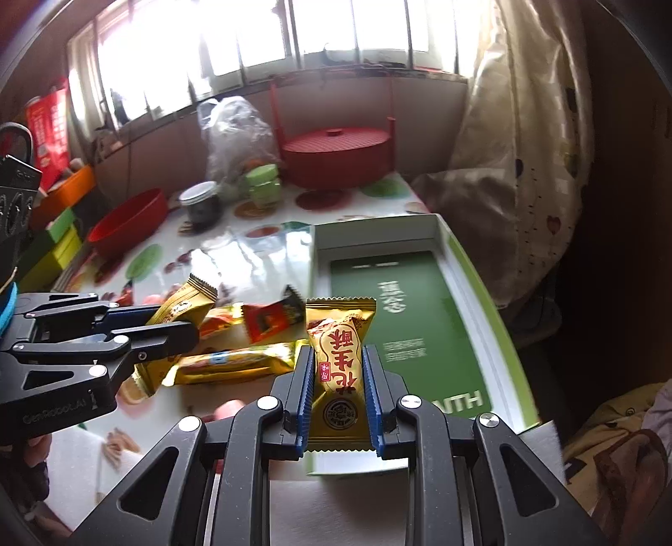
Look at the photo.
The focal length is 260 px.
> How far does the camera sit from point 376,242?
0.300 metres.
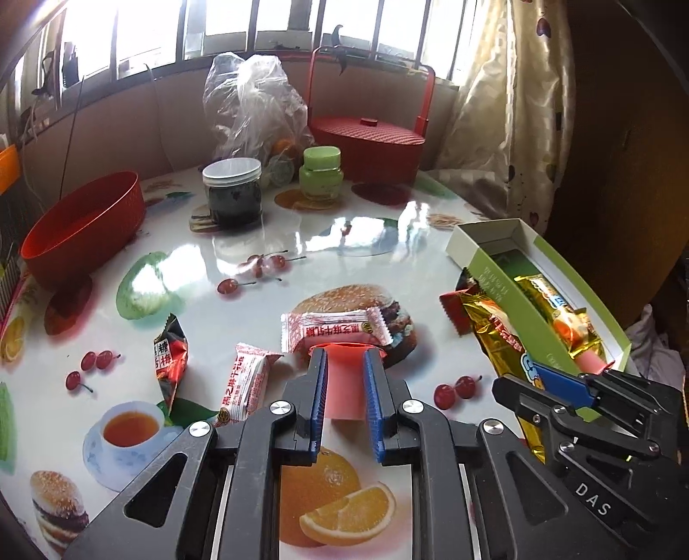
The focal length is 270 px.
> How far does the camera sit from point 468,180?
0.582 metres.
